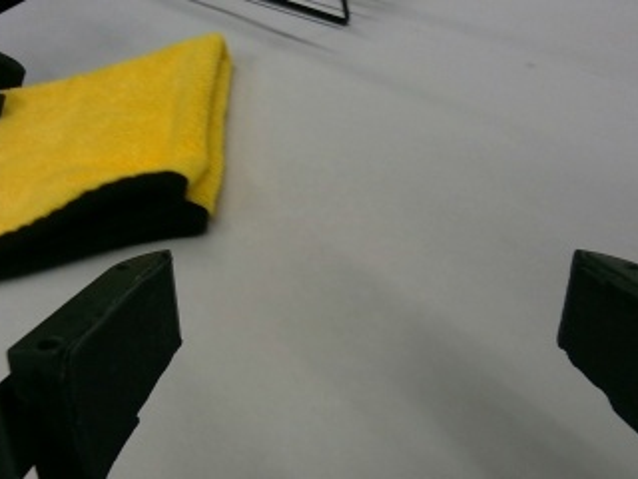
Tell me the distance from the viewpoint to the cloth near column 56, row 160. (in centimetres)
24
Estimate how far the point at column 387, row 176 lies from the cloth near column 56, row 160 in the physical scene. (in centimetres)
18
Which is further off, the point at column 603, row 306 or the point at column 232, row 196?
point at column 232, row 196
